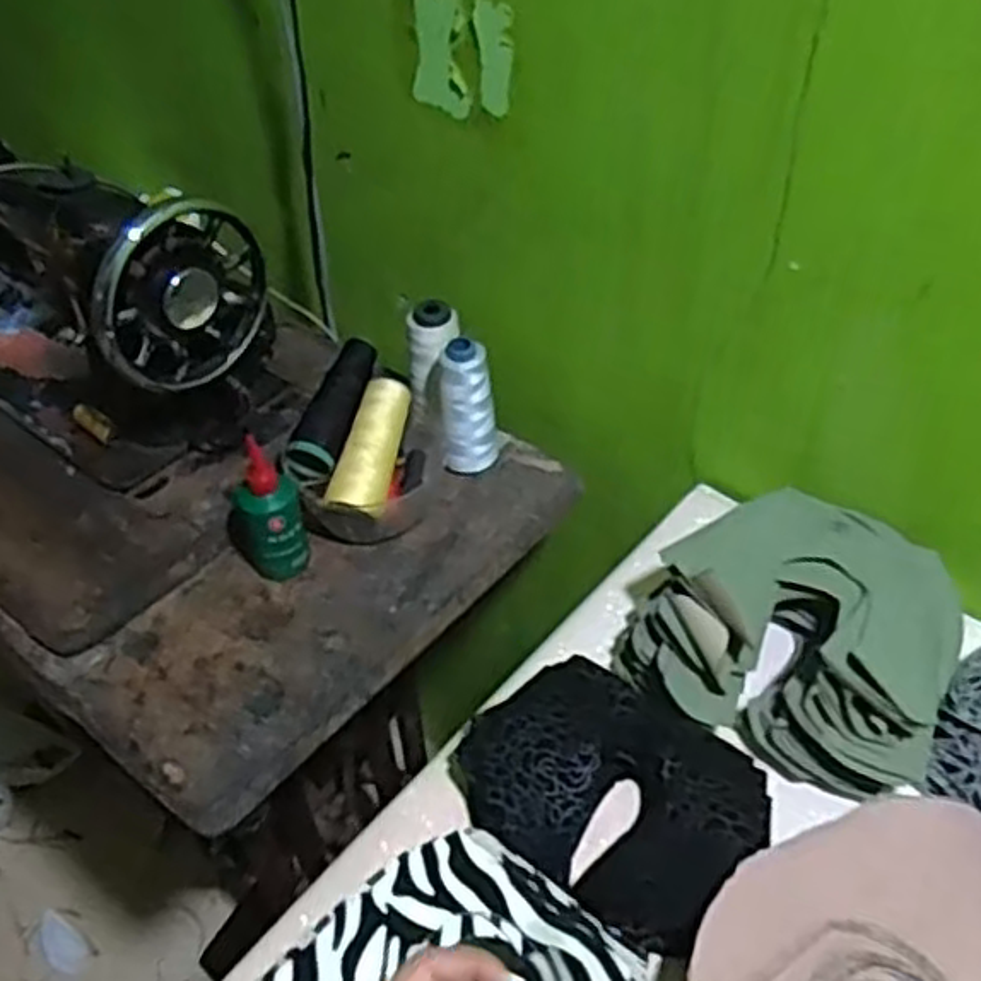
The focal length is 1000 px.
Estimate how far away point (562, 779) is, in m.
0.560
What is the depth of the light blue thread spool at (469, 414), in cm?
77.4
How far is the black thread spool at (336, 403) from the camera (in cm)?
77.1
